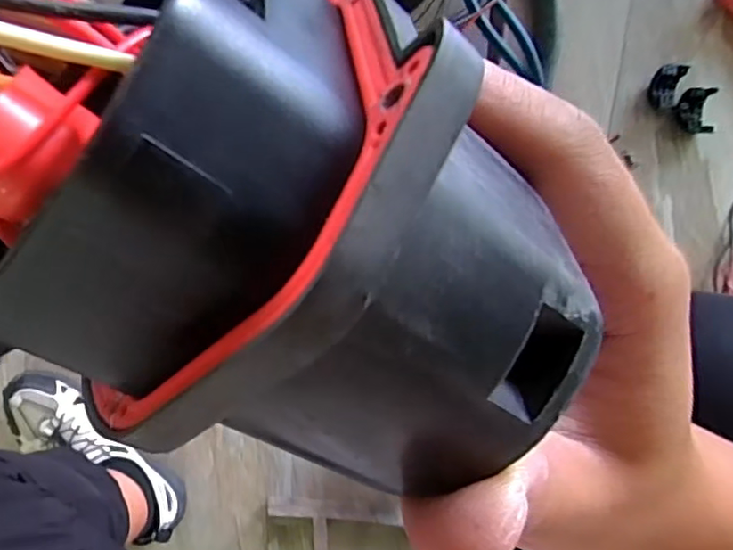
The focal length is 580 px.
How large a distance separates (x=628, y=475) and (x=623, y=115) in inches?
33.00

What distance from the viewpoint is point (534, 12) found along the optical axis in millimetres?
855

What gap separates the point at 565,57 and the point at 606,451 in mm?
859

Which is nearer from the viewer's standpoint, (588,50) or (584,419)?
(584,419)

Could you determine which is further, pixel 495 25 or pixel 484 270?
pixel 495 25

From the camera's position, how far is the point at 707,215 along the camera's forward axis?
0.911 m

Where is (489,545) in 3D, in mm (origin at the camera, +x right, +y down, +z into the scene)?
(15, 37, 85)

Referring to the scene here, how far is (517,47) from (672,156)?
0.278 metres

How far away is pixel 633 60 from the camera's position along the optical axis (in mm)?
881

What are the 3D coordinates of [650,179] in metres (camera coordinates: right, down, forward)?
(0.374, -0.132, 0.899)

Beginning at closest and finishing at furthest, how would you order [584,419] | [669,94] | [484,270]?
[484,270]
[584,419]
[669,94]

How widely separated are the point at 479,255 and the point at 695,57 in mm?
995

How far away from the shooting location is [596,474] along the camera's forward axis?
0.132 metres

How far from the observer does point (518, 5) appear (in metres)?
0.856

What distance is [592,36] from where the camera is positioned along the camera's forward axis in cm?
88.5

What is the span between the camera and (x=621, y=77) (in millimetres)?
877

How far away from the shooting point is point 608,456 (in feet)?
0.444

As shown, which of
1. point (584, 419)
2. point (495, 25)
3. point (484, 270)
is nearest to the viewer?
point (484, 270)

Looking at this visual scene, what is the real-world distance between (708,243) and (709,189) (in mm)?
76

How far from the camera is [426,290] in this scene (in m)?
0.071

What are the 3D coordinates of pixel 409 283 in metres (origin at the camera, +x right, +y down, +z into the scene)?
(0.004, 0.001, 0.069)

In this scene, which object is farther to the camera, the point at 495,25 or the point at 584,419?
the point at 495,25

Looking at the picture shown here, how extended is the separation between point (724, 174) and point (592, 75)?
227 millimetres
